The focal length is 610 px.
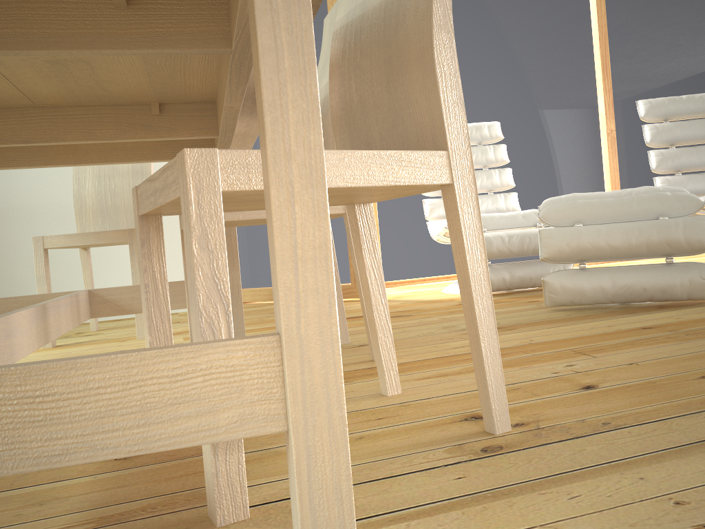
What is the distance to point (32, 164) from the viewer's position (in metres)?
1.88

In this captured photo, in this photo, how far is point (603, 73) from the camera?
4.41 meters

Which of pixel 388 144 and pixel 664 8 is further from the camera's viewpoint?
pixel 664 8

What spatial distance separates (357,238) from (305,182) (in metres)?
0.64

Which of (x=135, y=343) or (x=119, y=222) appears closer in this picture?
(x=135, y=343)

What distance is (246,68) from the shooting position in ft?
3.46

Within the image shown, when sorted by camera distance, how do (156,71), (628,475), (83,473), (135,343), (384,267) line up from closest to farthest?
(628,475) < (83,473) < (156,71) < (135,343) < (384,267)

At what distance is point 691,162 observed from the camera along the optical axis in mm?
3241

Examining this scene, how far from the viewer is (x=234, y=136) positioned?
2.15m

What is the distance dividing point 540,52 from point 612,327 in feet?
9.93

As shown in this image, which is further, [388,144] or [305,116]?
[388,144]

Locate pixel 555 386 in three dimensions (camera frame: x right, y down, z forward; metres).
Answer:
(0.39, 0.27, 1.19)

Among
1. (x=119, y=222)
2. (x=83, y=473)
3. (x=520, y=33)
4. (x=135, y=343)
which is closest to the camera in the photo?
(x=83, y=473)

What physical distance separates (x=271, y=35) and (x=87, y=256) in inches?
98.5

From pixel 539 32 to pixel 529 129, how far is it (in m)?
0.69

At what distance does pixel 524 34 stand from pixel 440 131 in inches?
147

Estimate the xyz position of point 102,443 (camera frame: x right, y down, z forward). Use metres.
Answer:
(-0.22, 0.17, 0.54)

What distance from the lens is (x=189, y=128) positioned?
64.2 inches

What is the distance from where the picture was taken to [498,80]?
4.19 meters

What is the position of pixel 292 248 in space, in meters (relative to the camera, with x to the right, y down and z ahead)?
(-0.06, 0.00, 0.56)

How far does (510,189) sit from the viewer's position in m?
4.20

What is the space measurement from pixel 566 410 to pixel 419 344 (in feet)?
2.50

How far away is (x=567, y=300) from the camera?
2.18 meters
